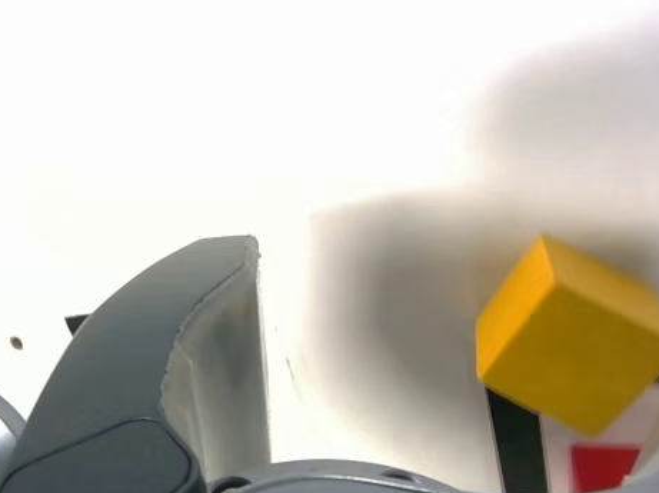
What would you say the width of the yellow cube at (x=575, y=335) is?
2.1 inches
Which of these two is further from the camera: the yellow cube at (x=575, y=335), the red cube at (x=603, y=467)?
the red cube
